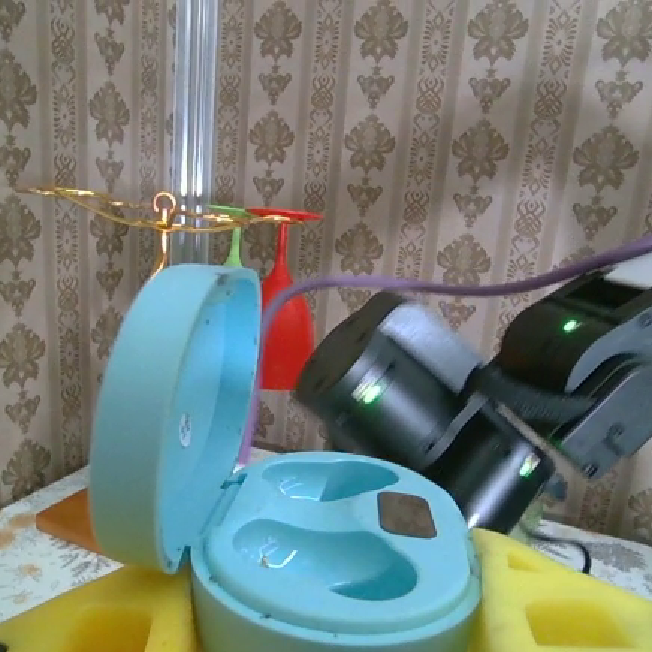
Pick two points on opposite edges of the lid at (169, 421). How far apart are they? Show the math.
Physical size ≈ 3.7 cm
Endpoints: (138, 562), (204, 266)
Size in the image = √((204 − 138)² + (562 − 266)²) = 303 px
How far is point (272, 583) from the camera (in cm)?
6.7
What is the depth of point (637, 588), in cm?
58.9
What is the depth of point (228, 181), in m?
0.836
